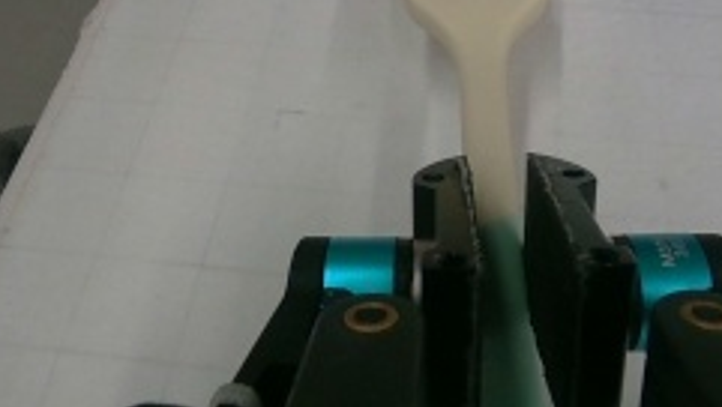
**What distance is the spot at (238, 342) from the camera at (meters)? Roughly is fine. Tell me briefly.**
0.13 meters or so.

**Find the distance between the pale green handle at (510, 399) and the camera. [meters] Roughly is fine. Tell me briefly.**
It's roughly 0.09 meters from the lens.

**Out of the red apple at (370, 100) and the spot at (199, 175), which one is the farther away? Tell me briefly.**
I can't see the red apple here.

